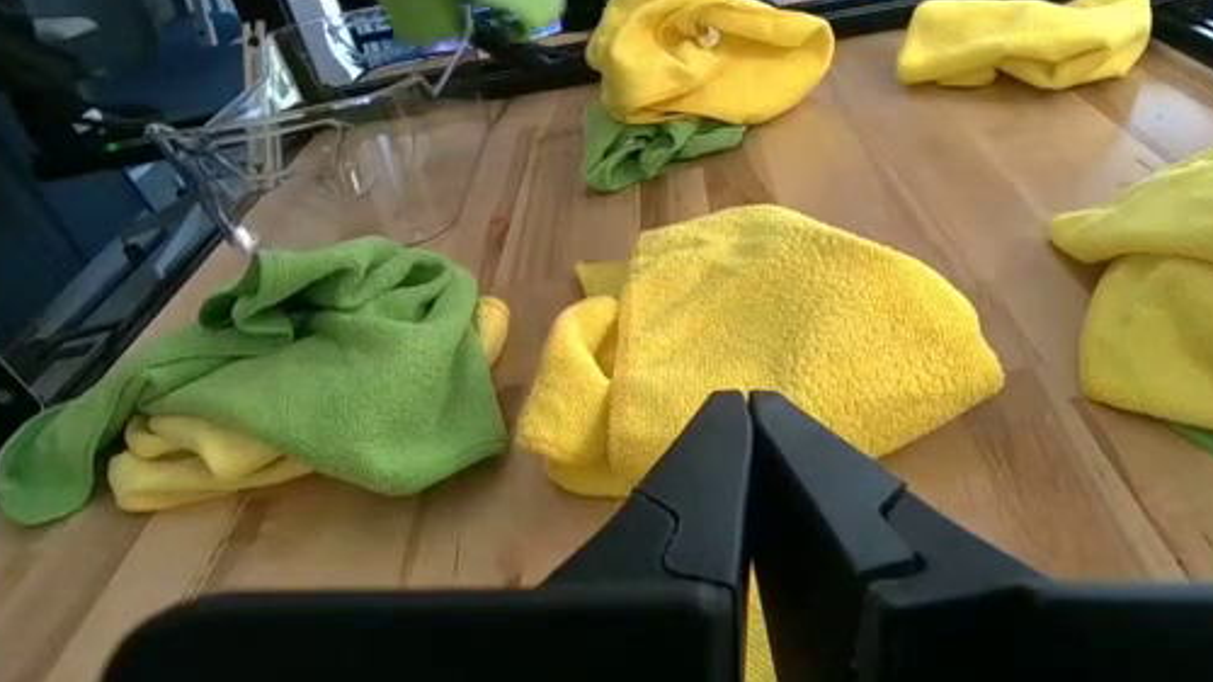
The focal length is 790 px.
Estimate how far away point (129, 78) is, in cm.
254.9
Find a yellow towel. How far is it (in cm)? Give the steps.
Location: (787, 328)
Edge pixels: (538, 374), (969, 306)
Apparent size = √((969 - 538)² + (374 - 306)²) = 436 px
True size ≈ 17.0 cm
Distance from the camera = focal length · true size / apparent size = 790 · 17.0 / 436 = 30.8 cm
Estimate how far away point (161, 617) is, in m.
0.03
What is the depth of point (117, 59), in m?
2.52
